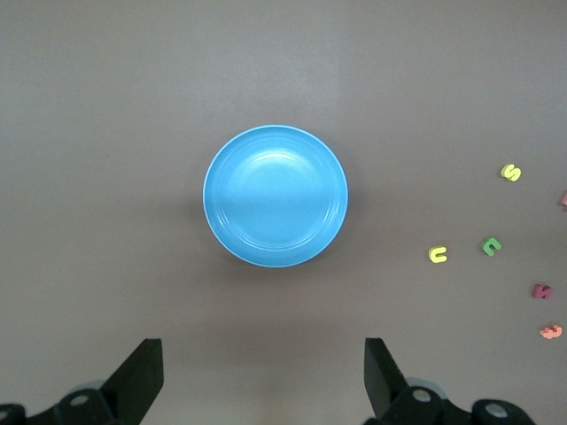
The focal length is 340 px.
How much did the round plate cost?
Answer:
The photo can't tell us what the plate cost.
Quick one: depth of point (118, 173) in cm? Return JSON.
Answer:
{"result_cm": 47.0}
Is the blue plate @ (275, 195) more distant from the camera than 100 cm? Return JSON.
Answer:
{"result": false}
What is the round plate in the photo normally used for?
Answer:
It is normally used for holding or serving food.
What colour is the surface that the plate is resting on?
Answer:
Grey
